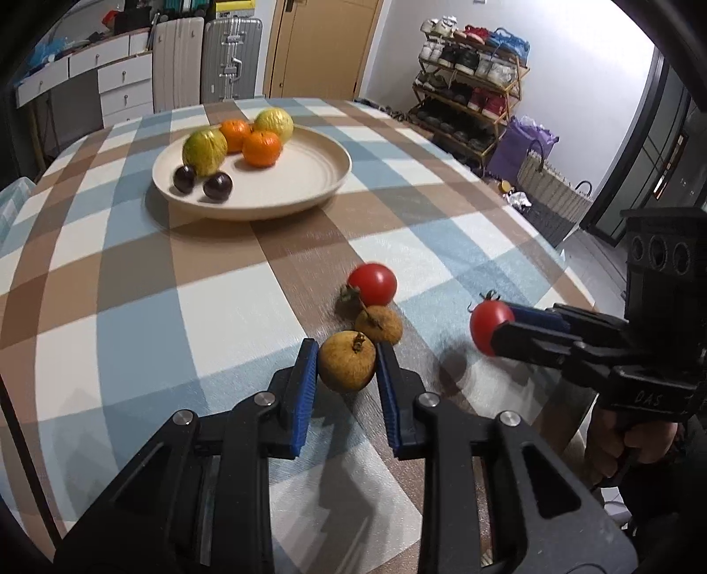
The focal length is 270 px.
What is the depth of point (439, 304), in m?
0.19
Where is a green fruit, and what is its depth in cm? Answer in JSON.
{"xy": [204, 148], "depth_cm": 19.9}
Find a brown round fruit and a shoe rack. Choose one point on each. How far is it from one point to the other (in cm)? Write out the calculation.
Brown round fruit: pixel (347, 355), depth ~ 11.2 cm
Shoe rack: pixel (511, 92), depth ~ 106.9 cm
Gap in the image plane ~ 143.9 cm
Depth gap = 106.9 - 11.2 = 95.7 cm
Total distance = sqrt(gap in the image plane**2 + depth gap**2) = sqrt(143.9**2 + 95.7**2) = 172.8 cm
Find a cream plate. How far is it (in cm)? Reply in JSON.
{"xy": [313, 166], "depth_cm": 27.7}
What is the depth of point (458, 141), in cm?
138.5
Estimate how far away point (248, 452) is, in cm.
5.6
